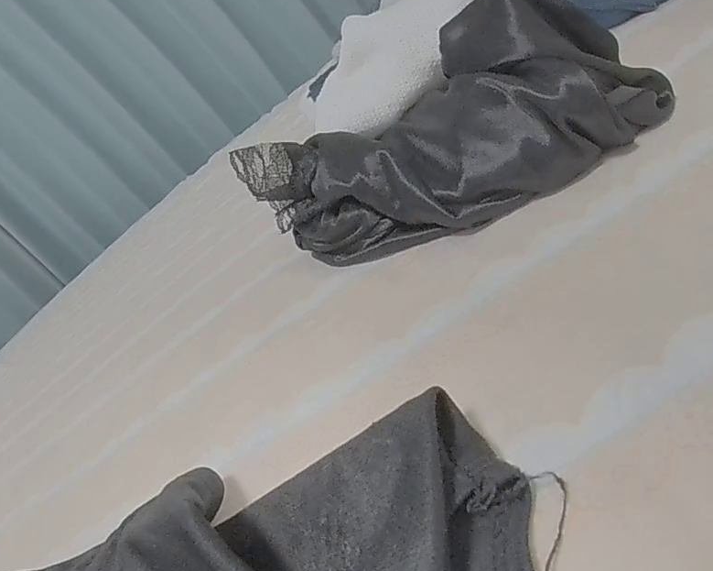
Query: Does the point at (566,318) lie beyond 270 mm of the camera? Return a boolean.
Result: False
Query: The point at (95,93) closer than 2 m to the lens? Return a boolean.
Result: True
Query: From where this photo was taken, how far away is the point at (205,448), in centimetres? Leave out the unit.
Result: 20.4
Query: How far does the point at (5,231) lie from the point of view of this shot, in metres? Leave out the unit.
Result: 1.322
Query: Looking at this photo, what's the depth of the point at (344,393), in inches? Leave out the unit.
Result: 7.4
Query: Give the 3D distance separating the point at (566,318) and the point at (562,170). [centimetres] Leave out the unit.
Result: 8.7
